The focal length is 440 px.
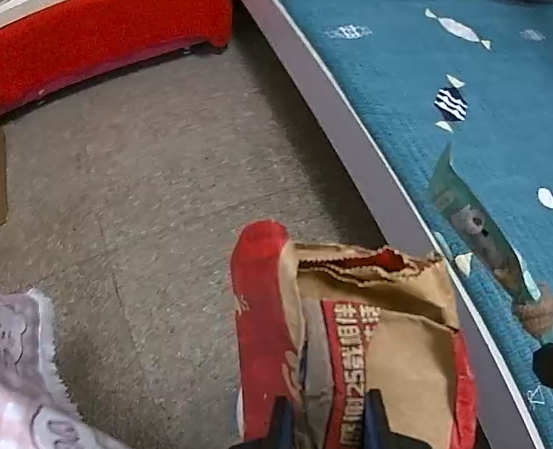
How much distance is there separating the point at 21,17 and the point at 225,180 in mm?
773

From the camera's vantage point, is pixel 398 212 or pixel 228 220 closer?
pixel 398 212

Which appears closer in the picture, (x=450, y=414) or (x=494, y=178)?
(x=450, y=414)

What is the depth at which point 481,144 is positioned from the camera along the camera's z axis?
71.6cm

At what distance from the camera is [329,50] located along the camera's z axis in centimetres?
81.5

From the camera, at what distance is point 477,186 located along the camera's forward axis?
0.67 metres

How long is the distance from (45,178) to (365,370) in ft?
4.08

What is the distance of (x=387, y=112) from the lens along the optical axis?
73.2 centimetres

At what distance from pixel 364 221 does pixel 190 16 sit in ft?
2.64

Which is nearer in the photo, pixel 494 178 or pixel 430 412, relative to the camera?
pixel 430 412

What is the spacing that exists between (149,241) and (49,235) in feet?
0.93

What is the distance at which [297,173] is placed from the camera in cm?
117.7

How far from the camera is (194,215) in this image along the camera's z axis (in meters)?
1.10

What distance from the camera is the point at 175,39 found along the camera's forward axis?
1.26 meters

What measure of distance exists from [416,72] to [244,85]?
66.5 cm

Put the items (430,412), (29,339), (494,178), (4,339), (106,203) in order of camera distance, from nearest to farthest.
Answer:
(430,412) → (4,339) → (29,339) → (494,178) → (106,203)

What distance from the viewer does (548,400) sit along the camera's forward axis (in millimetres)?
493

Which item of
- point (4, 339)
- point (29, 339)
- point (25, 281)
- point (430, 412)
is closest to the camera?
point (430, 412)

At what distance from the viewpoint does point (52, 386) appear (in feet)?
1.57

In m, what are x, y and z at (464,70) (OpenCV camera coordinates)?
(0.381, -0.340, 0.826)

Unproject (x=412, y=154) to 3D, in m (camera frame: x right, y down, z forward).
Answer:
(0.218, -0.120, 0.688)

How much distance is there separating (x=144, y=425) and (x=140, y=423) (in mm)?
11

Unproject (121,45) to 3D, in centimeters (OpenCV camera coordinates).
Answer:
(-46.9, -54.8, 118.7)
